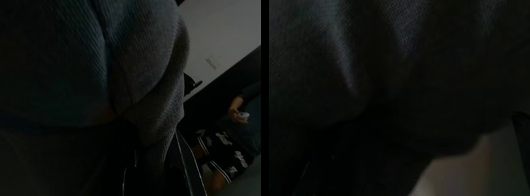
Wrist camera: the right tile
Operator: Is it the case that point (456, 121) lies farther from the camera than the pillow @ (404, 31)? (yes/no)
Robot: yes
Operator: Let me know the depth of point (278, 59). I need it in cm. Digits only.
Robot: 6.8
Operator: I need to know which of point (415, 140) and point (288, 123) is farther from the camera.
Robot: point (415, 140)
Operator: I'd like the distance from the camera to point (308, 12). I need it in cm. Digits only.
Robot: 6.8
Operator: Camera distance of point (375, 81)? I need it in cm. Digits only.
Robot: 7.8
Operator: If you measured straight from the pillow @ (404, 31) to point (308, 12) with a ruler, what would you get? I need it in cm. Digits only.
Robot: 2.6
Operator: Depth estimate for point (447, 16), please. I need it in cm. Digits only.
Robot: 6.8
